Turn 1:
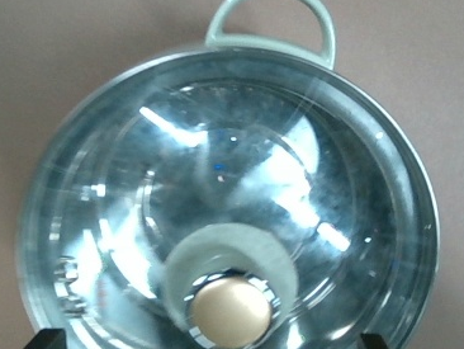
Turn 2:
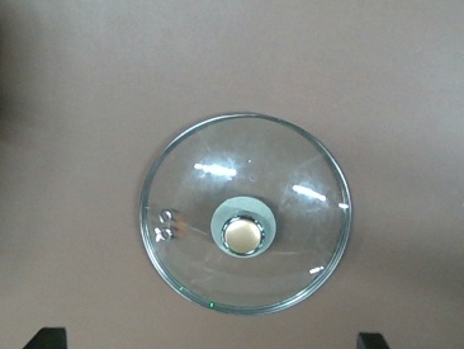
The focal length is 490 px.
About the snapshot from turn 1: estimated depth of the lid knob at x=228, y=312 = 22 centimeters
